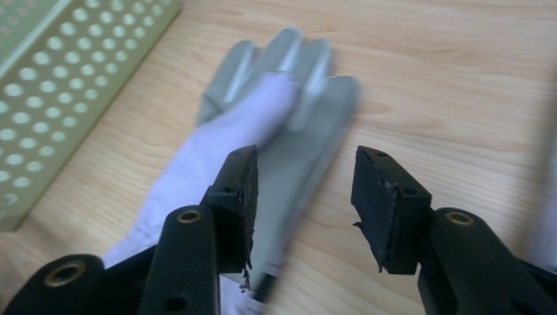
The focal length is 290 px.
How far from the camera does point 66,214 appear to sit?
234 millimetres

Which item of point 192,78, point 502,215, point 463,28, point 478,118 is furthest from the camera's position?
point 192,78

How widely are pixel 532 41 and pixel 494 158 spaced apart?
0.324 ft

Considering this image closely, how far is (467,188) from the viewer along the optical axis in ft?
0.574

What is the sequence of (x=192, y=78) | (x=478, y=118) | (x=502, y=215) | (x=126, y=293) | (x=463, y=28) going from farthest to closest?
(x=192, y=78), (x=463, y=28), (x=478, y=118), (x=502, y=215), (x=126, y=293)

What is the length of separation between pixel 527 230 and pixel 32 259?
13.53 inches

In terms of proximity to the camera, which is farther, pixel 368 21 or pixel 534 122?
pixel 368 21

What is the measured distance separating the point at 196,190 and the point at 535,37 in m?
0.260

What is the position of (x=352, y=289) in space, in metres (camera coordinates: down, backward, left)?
(0.078, -0.167, -0.044)

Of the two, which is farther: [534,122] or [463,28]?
[463,28]

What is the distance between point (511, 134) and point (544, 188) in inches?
1.45

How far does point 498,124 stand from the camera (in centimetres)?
18.6

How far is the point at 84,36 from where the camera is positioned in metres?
0.230

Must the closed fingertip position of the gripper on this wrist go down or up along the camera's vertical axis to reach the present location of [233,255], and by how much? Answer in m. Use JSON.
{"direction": "down", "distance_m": 0.020}

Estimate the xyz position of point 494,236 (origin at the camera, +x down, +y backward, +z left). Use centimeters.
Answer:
(1.8, -6.3, -4.8)

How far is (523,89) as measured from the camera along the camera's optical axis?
0.191 m

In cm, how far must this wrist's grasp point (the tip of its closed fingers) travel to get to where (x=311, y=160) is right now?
7.1

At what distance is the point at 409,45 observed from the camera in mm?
226

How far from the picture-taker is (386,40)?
0.762 feet

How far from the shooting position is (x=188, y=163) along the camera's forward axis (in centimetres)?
18.6

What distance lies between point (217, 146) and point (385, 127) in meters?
0.117

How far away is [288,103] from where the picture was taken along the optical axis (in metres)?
0.161

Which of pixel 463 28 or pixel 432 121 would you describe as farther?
pixel 463 28

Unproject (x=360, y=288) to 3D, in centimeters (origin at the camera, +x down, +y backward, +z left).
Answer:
(7.7, -16.7, -4.8)

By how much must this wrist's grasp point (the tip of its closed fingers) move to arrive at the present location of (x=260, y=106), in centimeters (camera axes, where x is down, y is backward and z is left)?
(-3.5, -5.0, 1.9)

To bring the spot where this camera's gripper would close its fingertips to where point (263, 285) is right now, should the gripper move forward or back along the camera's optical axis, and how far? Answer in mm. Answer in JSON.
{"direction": "forward", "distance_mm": 49}

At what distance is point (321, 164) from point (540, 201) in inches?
5.00
